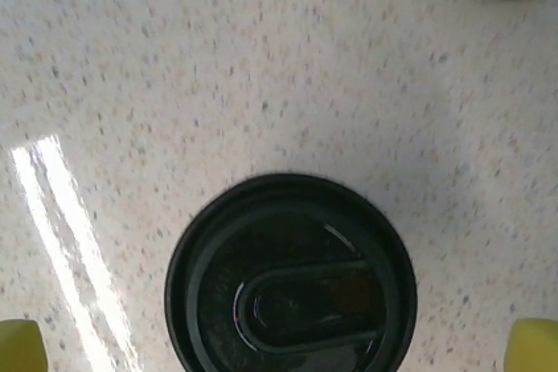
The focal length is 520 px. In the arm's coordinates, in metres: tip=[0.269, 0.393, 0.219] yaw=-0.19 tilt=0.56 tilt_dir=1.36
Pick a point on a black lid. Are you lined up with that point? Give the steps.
Black lid: at (292, 291)
Spot straight below the gripper: (270, 281)
Offset right in the image ≈ 0.008 m
Offset up in the image ≈ -0.004 m
Image right, in the arm's axes = (cos(yaw), sin(yaw)) = (cos(-0.19), sin(-0.19)) = (0.982, -0.189)
Image up, in the arm's axes = (-sin(yaw), cos(yaw)) = (0.189, 0.982)
Move = offset right · image right + offset up · image up = 0.008 · (0.982, -0.189) + (-0.004) · (0.189, 0.982) = (0.007, -0.005) m
Target = tip + move = (0.269, 0.393) + (0.007, -0.005) = (0.276, 0.388) m
Distance to move = √(0.007² + (-0.005)²) = 0.009 m
Lined up (within 0.02 m)? 0.009 < 0.02, so yes
